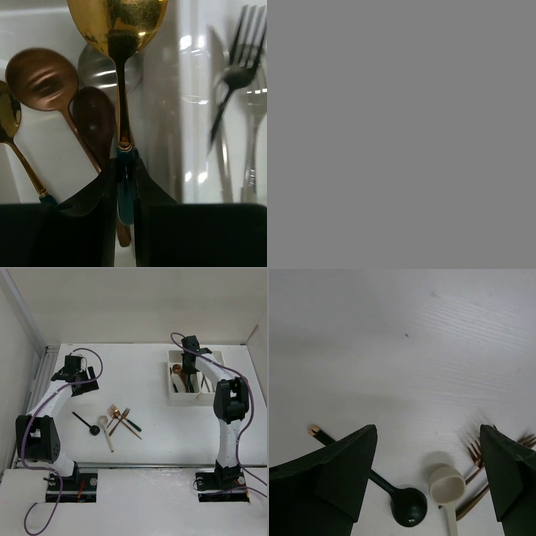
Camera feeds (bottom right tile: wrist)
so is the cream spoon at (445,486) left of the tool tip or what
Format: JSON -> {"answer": false}
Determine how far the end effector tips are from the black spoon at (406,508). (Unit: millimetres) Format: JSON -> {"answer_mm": 161}
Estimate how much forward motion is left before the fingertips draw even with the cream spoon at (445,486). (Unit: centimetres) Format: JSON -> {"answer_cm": 1.4}
